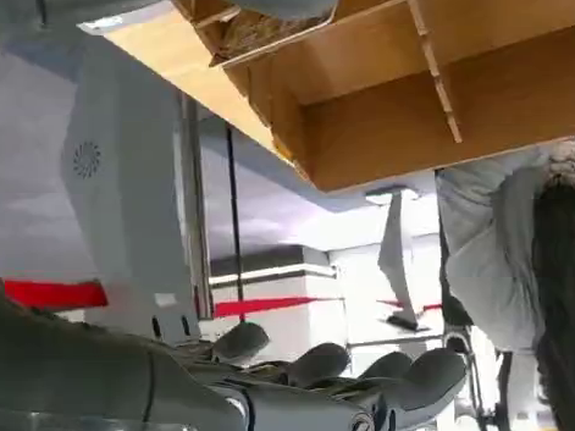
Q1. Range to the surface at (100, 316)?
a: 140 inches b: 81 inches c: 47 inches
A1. c

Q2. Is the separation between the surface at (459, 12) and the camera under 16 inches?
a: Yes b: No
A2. a

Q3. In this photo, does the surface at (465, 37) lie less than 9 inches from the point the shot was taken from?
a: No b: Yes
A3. a

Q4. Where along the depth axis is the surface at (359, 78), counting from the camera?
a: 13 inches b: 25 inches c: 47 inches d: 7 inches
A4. a

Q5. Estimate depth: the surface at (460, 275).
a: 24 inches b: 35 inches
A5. b

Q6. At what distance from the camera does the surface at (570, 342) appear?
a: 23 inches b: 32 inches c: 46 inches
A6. b

